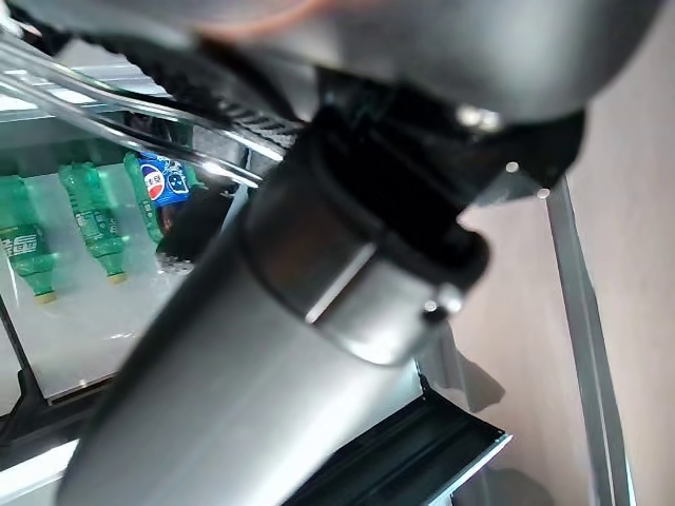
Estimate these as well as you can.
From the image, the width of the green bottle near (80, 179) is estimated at 6.6 centimeters.
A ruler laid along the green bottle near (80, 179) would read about 22.6 centimeters.
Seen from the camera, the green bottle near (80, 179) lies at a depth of 56.2 centimeters.
